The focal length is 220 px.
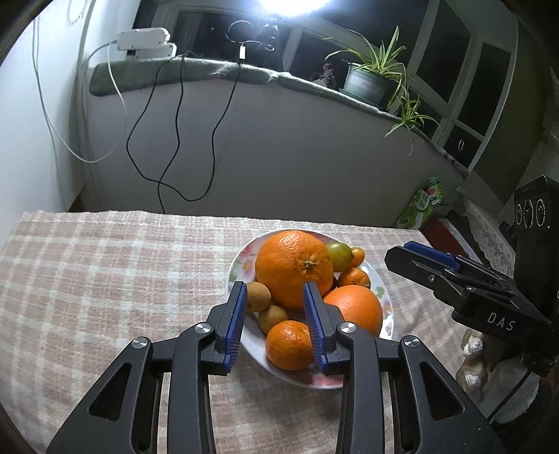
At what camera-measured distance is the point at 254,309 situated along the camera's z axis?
16.5 centimetres

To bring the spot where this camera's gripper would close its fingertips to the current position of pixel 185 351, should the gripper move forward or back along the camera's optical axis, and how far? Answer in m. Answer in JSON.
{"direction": "back", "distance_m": 0.069}

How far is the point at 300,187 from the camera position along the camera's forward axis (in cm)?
63.2

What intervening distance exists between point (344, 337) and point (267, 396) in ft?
0.409

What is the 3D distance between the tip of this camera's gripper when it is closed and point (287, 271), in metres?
0.043

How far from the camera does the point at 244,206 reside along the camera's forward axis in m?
0.630

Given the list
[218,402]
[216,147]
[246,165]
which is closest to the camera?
[218,402]

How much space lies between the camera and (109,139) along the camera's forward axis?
362mm

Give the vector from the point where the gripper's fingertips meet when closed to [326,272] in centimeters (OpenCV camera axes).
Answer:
(4.5, 0.1, 5.2)

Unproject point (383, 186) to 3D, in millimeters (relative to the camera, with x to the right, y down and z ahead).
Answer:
(398, -169, 716)

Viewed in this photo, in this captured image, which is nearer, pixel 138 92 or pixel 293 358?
pixel 293 358

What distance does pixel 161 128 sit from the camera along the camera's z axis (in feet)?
1.267

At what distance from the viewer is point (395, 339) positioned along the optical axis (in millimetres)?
211

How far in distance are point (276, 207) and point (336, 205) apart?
8.61 inches

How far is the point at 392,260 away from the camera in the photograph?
0.135 metres

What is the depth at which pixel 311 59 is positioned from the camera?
0.913 meters

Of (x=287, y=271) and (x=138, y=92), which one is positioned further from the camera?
(x=138, y=92)

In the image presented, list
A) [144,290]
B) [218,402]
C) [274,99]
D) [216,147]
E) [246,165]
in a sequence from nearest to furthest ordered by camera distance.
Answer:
[218,402] < [144,290] < [274,99] < [216,147] < [246,165]

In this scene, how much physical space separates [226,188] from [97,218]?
386mm

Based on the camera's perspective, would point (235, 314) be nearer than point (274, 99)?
Yes

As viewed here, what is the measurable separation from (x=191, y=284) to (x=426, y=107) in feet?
6.701

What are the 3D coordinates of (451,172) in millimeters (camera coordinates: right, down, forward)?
(859, -292, 756)

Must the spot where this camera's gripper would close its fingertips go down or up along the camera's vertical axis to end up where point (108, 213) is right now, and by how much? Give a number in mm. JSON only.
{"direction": "up", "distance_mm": 60}

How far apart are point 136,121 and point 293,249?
44.9cm

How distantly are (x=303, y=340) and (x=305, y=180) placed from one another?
537mm

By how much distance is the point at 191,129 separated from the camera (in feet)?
1.362

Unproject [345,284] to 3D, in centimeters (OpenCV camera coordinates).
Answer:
(7.2, 5.4, 21.1)
